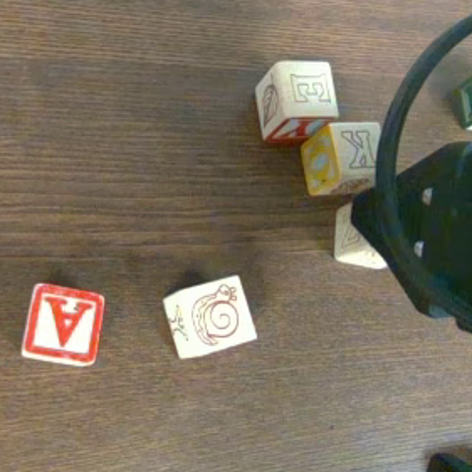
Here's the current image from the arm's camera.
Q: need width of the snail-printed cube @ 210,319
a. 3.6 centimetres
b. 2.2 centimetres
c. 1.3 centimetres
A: a
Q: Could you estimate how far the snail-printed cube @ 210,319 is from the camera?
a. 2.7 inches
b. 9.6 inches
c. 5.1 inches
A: b
